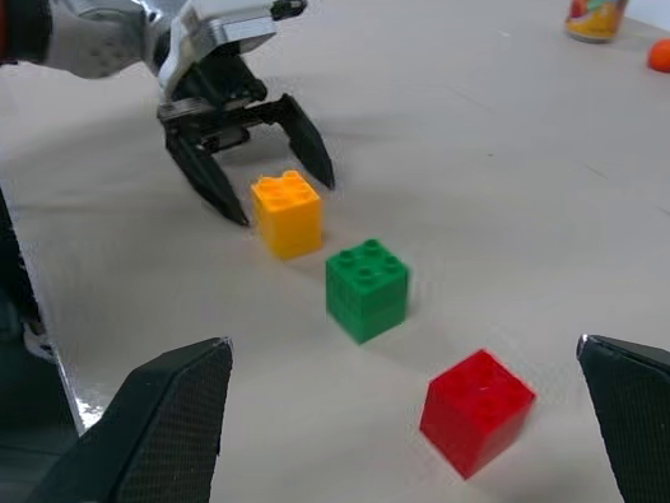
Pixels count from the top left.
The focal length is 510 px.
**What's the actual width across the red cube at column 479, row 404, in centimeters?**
4.3 centimeters

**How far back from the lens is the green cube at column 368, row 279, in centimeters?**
23.4 centimeters

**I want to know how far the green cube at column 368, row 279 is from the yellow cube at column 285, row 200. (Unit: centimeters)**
7.7 centimeters

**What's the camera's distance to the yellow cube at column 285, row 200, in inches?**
10.9 inches

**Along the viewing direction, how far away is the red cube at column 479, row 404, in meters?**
0.189 meters

